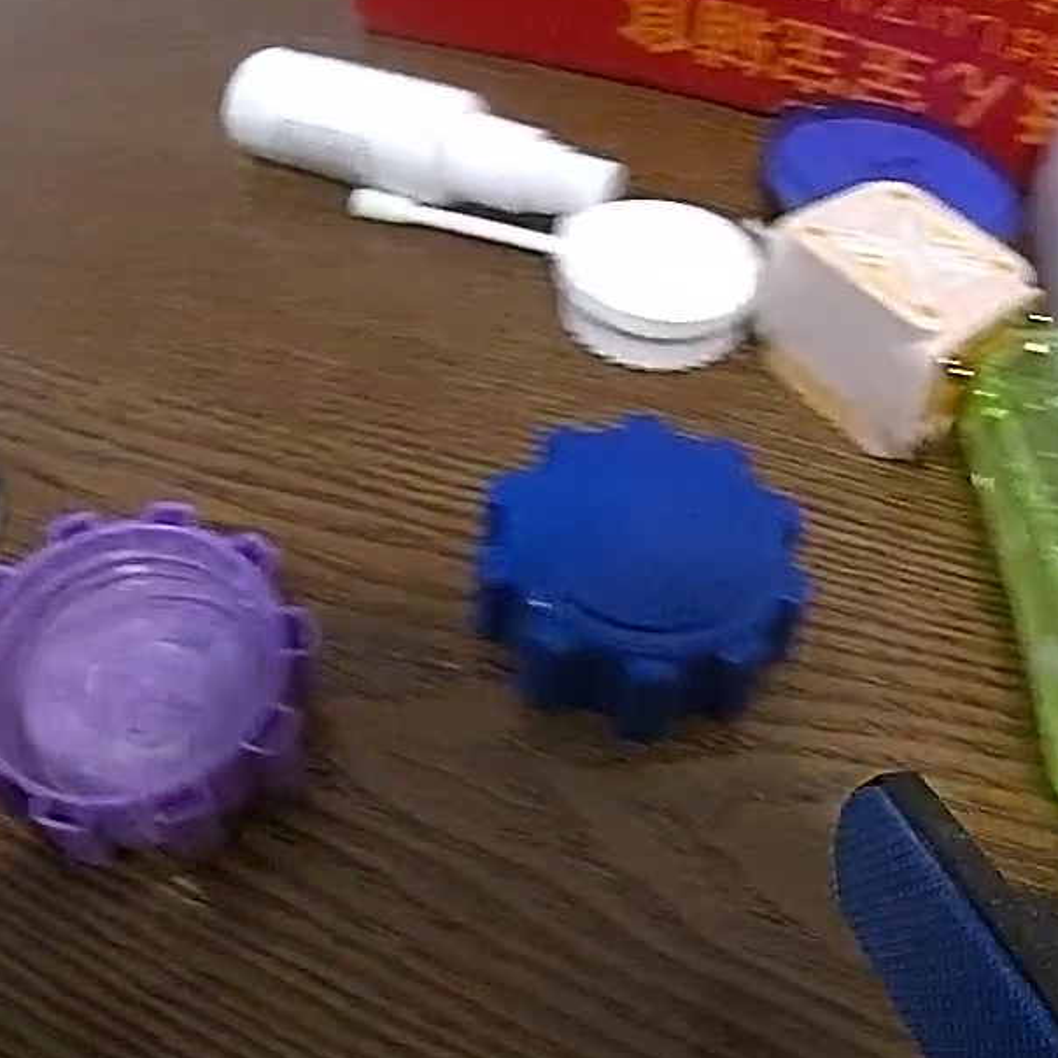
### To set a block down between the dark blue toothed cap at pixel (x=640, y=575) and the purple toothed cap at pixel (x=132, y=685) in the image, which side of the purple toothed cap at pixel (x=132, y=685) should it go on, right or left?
right

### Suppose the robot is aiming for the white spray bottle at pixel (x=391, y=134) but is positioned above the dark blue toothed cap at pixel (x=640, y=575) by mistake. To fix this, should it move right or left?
left

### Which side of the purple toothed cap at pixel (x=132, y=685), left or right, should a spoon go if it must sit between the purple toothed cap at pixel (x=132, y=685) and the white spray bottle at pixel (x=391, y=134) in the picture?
right

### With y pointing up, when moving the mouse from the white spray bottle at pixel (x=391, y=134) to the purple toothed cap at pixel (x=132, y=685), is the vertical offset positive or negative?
negative

